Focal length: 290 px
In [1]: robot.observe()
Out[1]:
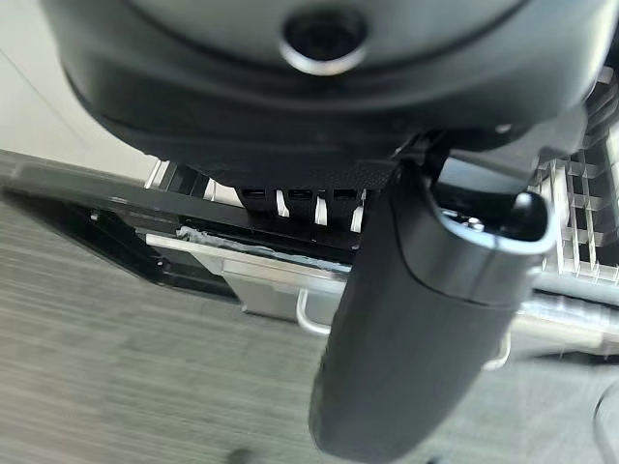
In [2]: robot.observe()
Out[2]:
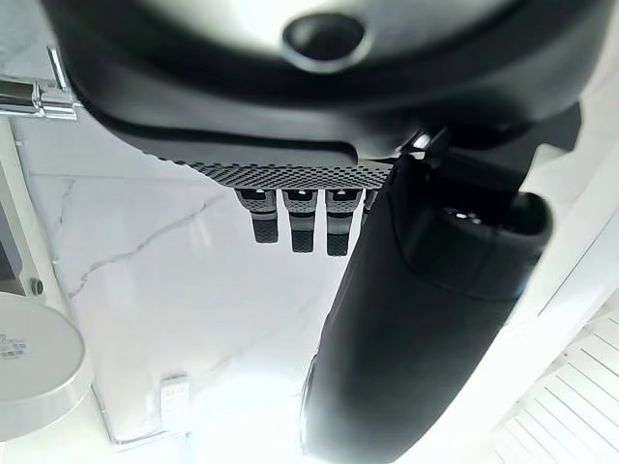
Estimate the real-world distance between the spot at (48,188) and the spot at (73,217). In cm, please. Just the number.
5.7
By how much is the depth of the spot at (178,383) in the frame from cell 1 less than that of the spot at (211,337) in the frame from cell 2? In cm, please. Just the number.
14.8
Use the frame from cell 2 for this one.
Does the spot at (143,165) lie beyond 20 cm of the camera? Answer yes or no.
Yes
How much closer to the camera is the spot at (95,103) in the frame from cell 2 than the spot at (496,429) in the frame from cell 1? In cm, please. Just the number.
61.1
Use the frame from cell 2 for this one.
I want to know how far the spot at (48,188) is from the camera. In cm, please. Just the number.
45.5
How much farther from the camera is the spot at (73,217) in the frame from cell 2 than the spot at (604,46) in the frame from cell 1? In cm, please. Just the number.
44.9
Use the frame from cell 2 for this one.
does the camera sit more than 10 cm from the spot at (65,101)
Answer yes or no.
Yes
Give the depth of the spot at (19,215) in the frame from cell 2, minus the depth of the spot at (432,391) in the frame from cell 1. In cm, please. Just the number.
35.0
